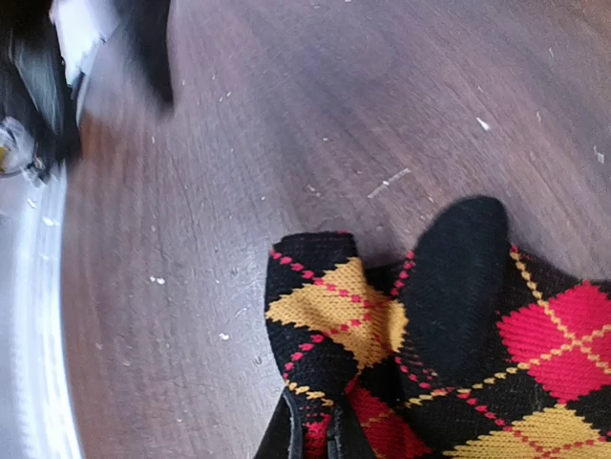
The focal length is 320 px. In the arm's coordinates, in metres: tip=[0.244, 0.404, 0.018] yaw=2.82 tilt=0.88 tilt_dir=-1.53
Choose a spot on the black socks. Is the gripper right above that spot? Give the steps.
Black socks: pixel (535, 363)
Going straight down, the gripper lands at: (325, 397)
Gap right in the image ≈ 0.068 m
Gap up in the image ≈ 0.006 m
Image right, in the arm's axes = (cos(yaw), sin(yaw)) = (cos(2.82), sin(2.82)) = (-0.949, 0.316)
Image up, in the arm's axes = (-sin(yaw), cos(yaw)) = (-0.316, -0.949)
Move = gap right × image right + gap up × image up = 0.068 × (-0.949, 0.316) + 0.006 × (-0.316, -0.949) = (-0.066, 0.016) m
Goal = tip + move = (0.244, 0.404) + (-0.066, 0.016) = (0.178, 0.420) m
Length of the move = √((-0.066)² + 0.016²) = 0.068 m
Lined up (within 0.02 m)? 0.068 ≥ 0.02, so no
